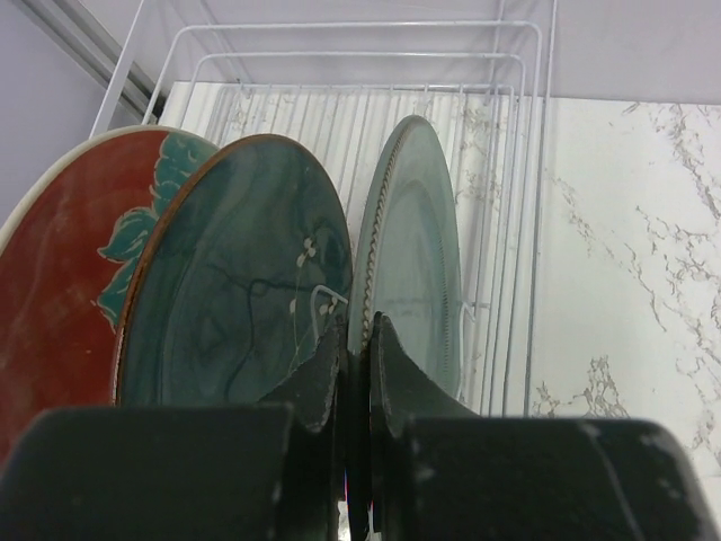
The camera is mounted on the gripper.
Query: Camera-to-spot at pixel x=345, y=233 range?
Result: Approx. 0.314m.
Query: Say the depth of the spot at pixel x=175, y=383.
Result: Approx. 0.175m.
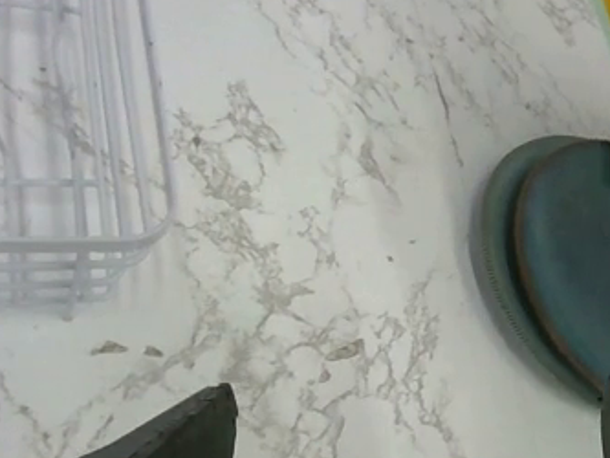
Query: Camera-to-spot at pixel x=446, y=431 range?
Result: Approx. 0.406m.
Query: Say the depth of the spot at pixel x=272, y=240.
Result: Approx. 0.433m.
